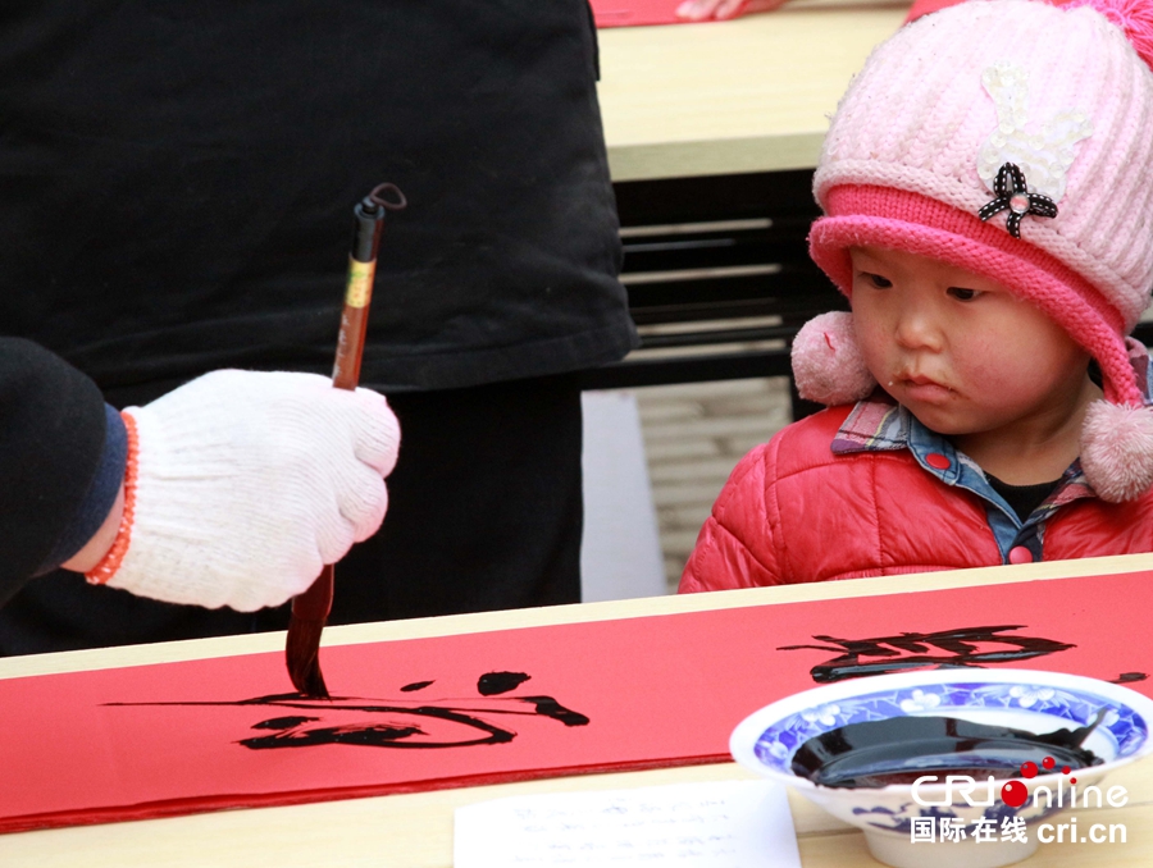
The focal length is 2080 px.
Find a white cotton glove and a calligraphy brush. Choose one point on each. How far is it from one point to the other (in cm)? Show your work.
White cotton glove: at (251, 485), depth ≈ 88.7 cm
Calligraphy brush: at (342, 377), depth ≈ 89.8 cm
Offset in the image plane ≈ 6.0 cm
Depth offset = 89.8 − 88.7 = 1.1 cm
Total distance = √(offset in the image plane² + depth offset²) = √(6.0² + 1.1²) = 6.1 cm
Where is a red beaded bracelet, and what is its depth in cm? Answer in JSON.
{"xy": [126, 517], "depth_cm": 87.6}
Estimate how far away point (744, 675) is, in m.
0.932
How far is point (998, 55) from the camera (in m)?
1.125
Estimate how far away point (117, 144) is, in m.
1.203
